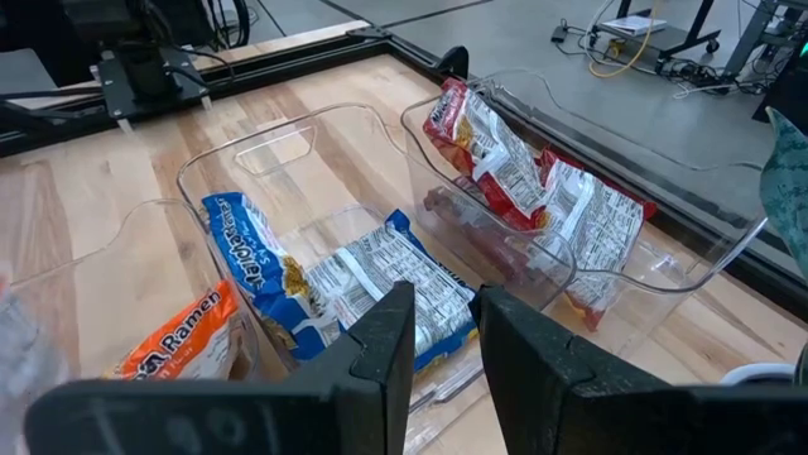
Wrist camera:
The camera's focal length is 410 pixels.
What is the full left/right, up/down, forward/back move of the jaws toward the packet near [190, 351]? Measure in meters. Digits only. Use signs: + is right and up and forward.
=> [-0.142, -0.096, 0.103]
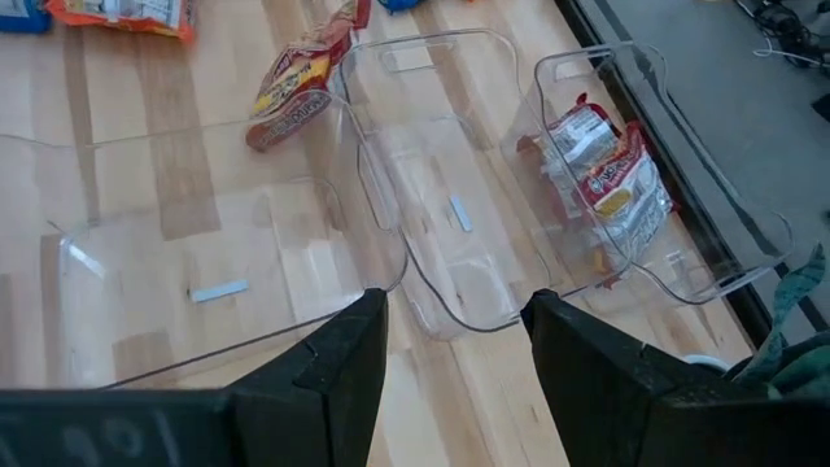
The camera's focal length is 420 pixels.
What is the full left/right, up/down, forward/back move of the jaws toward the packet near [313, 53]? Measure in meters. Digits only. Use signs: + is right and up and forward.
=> [-0.105, 0.078, 0.293]
